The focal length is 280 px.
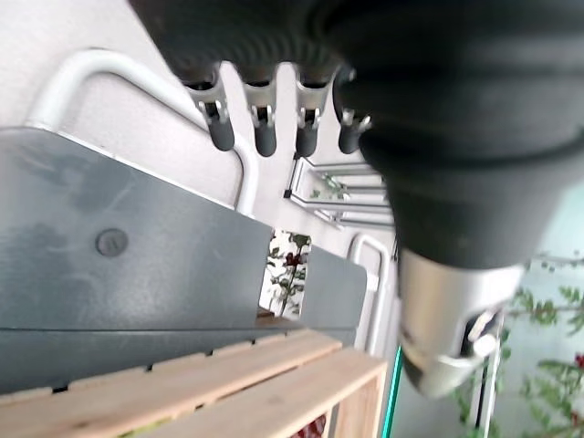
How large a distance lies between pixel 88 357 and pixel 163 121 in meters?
0.628

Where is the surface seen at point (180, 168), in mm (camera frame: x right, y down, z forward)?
(-304, -173, 736)

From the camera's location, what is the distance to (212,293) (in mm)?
303

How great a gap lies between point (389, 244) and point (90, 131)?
1427mm

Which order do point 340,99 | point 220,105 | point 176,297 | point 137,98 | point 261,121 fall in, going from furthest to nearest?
point 137,98, point 176,297, point 261,121, point 220,105, point 340,99

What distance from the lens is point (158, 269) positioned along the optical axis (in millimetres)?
256

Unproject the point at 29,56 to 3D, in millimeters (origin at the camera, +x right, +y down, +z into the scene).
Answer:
(-482, -323, 504)

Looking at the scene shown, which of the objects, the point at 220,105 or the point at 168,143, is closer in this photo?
the point at 220,105

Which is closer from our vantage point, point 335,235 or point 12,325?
point 12,325

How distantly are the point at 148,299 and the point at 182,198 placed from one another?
0.097 m

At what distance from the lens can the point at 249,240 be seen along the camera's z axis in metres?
0.343

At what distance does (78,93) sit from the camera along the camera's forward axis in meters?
0.561

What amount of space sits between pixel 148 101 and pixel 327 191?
2.540 feet

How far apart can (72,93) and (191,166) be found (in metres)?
0.276

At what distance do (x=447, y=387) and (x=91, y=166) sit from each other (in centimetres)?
25.8

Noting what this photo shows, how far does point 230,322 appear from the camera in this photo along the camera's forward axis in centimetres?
32.7

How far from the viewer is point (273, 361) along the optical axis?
316mm

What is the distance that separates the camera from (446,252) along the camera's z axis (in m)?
0.062

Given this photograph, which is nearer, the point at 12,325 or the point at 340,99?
the point at 340,99

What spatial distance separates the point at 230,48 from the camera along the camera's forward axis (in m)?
0.075

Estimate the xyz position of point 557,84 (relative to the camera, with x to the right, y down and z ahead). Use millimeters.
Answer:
(39, -23, 43)

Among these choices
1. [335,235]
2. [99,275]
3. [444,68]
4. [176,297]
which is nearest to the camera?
[444,68]

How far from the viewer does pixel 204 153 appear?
78.8 cm
